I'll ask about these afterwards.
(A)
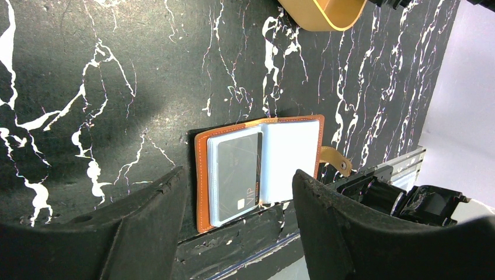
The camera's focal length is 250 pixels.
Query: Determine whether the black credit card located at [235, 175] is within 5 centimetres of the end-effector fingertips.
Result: No.
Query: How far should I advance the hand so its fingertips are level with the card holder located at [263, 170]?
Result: 6.9 centimetres.
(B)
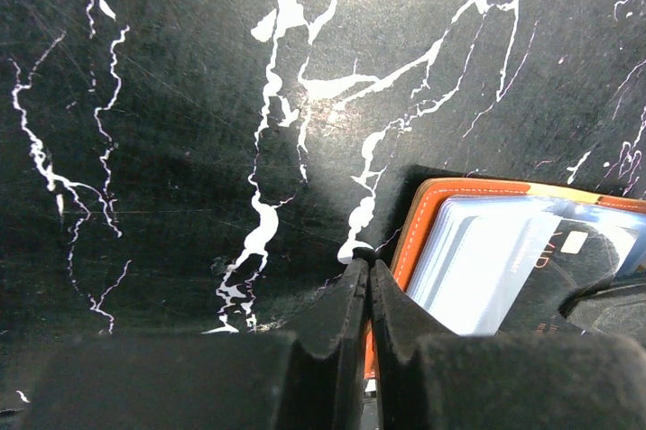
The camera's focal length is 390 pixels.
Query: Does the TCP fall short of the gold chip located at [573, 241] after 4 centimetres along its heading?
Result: No.
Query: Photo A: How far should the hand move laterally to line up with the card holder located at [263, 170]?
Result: Right 2.4 centimetres.
